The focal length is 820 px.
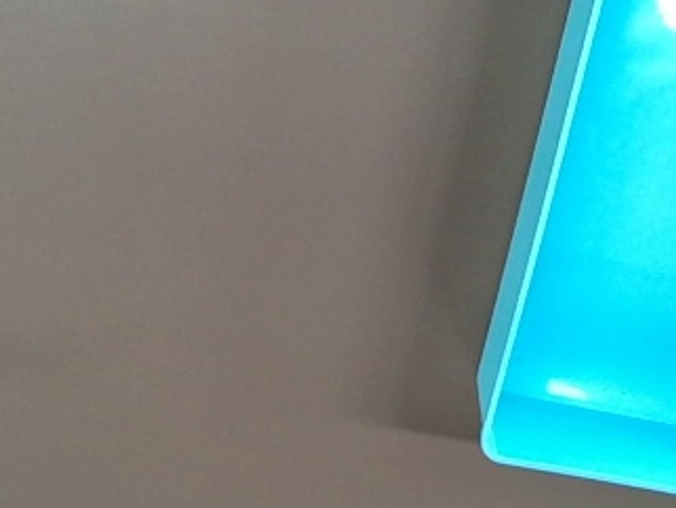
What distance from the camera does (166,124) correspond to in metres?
0.554

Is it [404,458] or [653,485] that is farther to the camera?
[404,458]

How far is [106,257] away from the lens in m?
0.571

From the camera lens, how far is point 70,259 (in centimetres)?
57.2

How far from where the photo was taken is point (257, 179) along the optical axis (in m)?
0.559

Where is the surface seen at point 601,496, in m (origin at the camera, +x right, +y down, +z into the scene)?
(0.197, 0.182, 0.595)

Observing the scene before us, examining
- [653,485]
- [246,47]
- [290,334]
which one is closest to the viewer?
[653,485]

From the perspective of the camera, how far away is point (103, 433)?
0.597 metres

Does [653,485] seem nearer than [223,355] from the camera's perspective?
Yes

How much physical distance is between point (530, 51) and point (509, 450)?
0.257 m

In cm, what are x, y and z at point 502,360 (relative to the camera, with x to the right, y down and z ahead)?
(9.7, 6.3, 47.6)

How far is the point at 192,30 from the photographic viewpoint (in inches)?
21.35

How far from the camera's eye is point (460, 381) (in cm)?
58.2

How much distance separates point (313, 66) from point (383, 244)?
128 mm

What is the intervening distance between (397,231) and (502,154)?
0.286 ft

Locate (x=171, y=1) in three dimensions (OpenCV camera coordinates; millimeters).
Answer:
(-108, -163, 539)

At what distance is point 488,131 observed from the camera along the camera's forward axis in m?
0.549

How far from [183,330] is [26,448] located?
0.155 metres

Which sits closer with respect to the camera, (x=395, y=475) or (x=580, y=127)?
(x=580, y=127)

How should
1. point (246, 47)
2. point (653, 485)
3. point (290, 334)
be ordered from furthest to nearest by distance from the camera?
1. point (290, 334)
2. point (246, 47)
3. point (653, 485)

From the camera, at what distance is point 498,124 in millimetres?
548

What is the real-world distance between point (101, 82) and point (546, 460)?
375 millimetres

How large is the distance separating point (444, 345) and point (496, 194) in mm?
112
